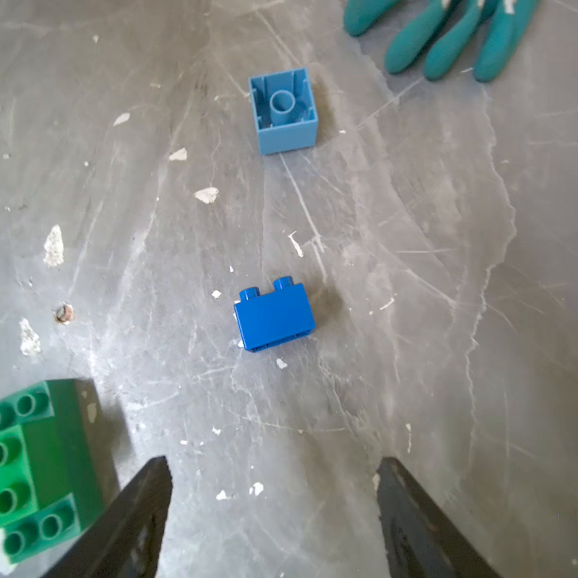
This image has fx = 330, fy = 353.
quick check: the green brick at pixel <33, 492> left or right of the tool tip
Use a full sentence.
With the gripper as reference, the green brick at pixel <33, 492> sits to the left.

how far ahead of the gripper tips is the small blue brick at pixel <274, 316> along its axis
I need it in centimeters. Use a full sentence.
Moving straight along its axis, the tool tip reaches the level of the small blue brick at pixel <274, 316> after 5.9 centimeters.

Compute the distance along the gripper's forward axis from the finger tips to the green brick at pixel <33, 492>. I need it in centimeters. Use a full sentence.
The gripper's remaining advance to be level with the green brick at pixel <33, 492> is 1.7 centimeters.

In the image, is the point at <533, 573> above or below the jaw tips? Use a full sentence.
In the image, the point at <533, 573> is below the jaw tips.

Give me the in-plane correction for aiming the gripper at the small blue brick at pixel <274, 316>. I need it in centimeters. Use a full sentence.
To line the gripper up with the small blue brick at pixel <274, 316>, it should move 0.2 centimeters to the right and 1.6 centimeters up.

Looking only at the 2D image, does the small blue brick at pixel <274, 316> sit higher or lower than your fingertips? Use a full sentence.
In the 2D image, the small blue brick at pixel <274, 316> appears higher than the fingertips.

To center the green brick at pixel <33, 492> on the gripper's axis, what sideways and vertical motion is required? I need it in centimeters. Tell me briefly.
Shift 9.1 centimeters to the left and 3.3 centimeters down.

